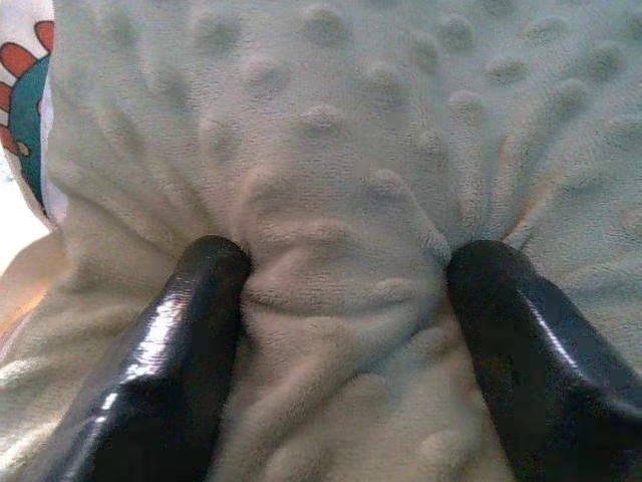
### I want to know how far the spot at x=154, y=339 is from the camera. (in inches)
~2.5 in

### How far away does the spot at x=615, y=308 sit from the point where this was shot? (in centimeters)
~8.8 cm

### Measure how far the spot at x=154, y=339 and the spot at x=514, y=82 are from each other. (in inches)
~3.8 in

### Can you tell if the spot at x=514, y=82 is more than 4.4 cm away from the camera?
yes

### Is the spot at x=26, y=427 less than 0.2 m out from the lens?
yes

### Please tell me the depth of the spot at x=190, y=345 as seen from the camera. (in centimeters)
~6.7 cm

